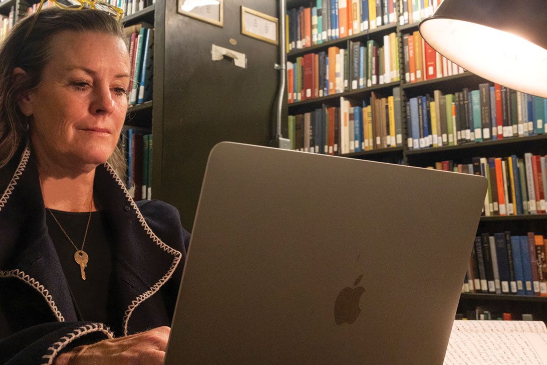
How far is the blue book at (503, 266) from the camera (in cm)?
301.8
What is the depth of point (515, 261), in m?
2.975
